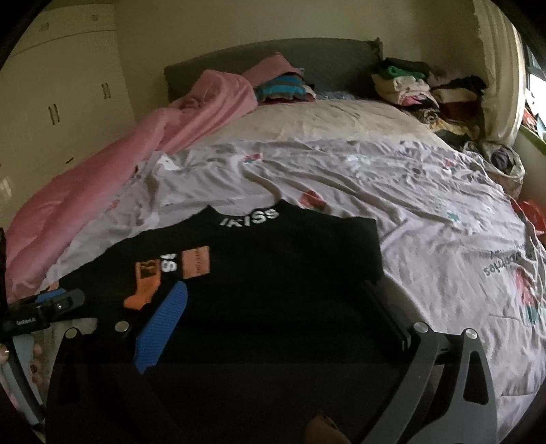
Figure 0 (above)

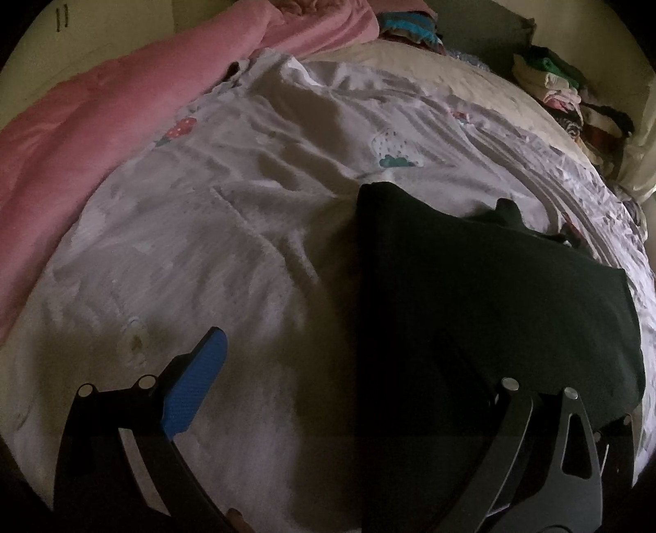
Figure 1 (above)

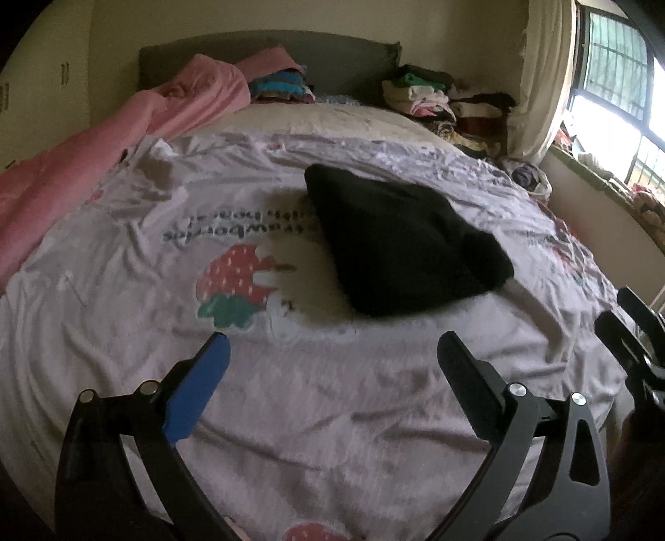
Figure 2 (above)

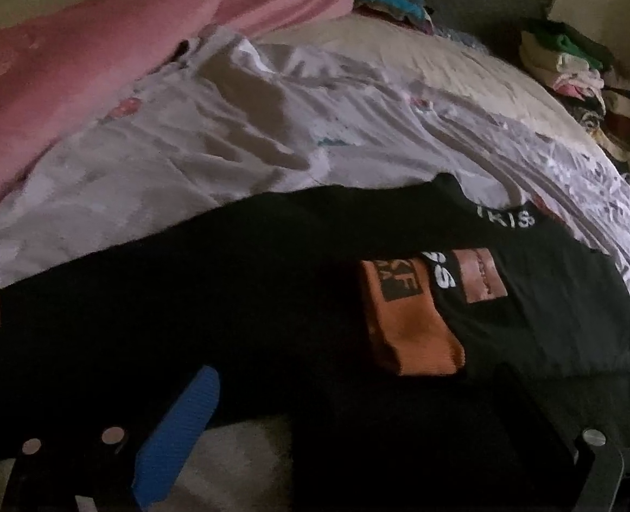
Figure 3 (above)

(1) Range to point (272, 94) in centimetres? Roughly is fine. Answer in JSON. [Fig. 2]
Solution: {"value_cm": 131}
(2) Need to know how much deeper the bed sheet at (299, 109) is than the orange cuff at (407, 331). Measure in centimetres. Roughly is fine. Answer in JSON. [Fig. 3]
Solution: {"value_cm": 15}
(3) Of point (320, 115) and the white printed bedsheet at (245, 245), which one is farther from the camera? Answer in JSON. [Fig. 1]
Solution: {"value": "point (320, 115)"}
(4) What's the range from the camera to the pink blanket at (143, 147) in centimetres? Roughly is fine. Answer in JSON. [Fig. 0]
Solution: {"value_cm": 63}
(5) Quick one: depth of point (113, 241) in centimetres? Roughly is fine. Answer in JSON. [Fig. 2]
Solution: {"value_cm": 25}
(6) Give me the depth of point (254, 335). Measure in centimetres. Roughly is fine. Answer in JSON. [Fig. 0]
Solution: {"value_cm": 19}
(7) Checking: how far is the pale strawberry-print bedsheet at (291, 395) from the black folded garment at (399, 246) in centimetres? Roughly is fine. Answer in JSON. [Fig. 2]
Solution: {"value_cm": 15}
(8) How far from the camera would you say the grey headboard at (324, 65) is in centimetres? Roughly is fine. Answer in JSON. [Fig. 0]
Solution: {"value_cm": 140}
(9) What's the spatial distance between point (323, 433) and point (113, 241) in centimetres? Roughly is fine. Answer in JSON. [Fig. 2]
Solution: {"value_cm": 34}
